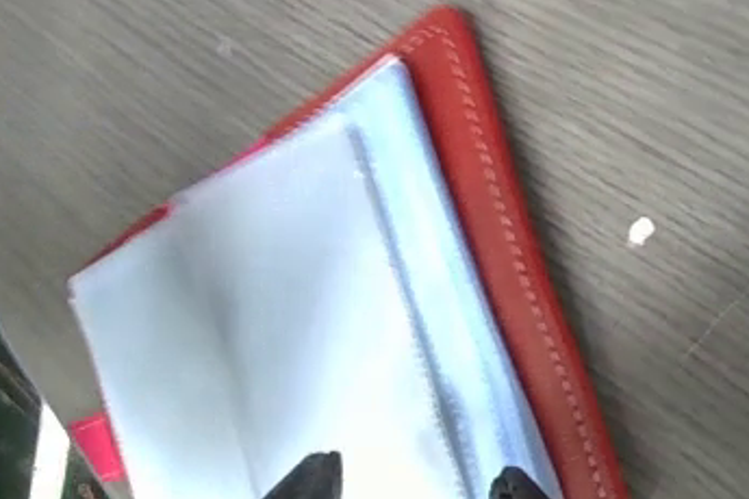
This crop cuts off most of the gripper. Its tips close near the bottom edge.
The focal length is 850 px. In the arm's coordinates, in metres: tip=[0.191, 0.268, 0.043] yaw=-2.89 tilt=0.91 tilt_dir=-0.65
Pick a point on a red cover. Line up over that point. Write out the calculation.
Red cover: pixel (439, 53)
Where the gripper would land: (481, 451)
Error right in the picture ~ -0.013 m
Error up in the picture ~ 0.076 m
Picture right, in the arm's axes = (cos(yaw), sin(yaw)) = (cos(-2.89), sin(-2.89)) = (-0.969, -0.249)
Picture up, in the arm's axes = (-sin(yaw), cos(yaw)) = (0.249, -0.969)
Move = error right * picture right + error up * picture up = -0.013 * (-0.969, -0.249) + 0.076 * (0.249, -0.969) = (0.032, -0.070) m
Target = tip + move = (0.191, 0.268) + (0.032, -0.070) = (0.223, 0.198) m
Length of the move = sqrt(0.032**2 + (-0.070)**2) = 0.077 m
Lined up to begin with (within 0.02 m)? 0.077 >= 0.02, so no
